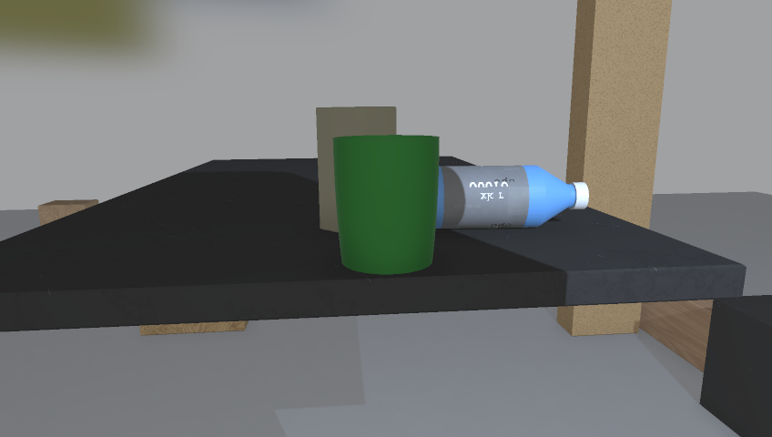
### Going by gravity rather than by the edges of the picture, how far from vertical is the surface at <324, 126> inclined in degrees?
0°

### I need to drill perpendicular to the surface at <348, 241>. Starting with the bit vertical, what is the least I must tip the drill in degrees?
85°

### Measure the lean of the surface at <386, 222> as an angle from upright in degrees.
3°

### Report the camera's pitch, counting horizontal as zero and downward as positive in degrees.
12°

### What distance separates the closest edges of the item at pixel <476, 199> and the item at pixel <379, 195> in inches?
2.3 inches

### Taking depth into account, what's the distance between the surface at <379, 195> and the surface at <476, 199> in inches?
6.6 inches

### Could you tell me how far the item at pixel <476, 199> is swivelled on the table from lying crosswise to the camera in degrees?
1°

